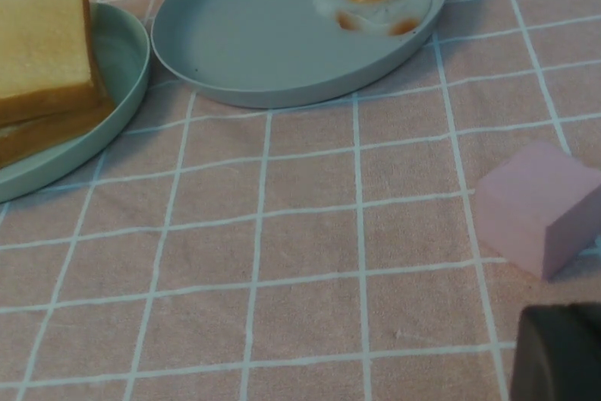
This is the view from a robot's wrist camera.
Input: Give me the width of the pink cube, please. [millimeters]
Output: 51 millimetres.
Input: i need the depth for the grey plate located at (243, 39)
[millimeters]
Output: 436 millimetres.
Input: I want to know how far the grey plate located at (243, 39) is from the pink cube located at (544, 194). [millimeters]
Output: 241 millimetres.
